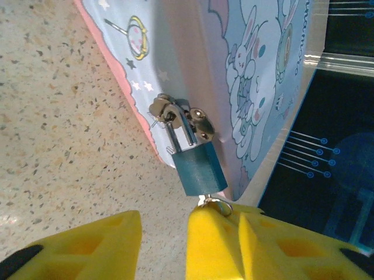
Operator: Is the separation between the spot at (144, 61) and the camera under 52 mm?
Robot: no
Operator: ok so the hasp @ (201, 123) and the spot at (311, 91), which one is further away from the camera in this shot
Robot: the spot at (311, 91)
Operator: Relative to the spot at (170, 213), how far back does the spot at (371, 73) sit?
Robot: 405 mm
Operator: For this image, determine the depth of the spot at (172, 124).
Robot: 110 mm
Operator: Checking: how far is the hasp @ (201, 123) from the spot at (100, 147)?
Robot: 75 mm
Operator: Based on this photo, what's the distance between the spot at (144, 61) and the spot at (371, 73)?
Robot: 796 mm
Operator: Camera distance of the spot at (100, 147)?
Robot: 147 mm
Operator: Find the depth of the spot at (210, 166).
Robot: 108 mm
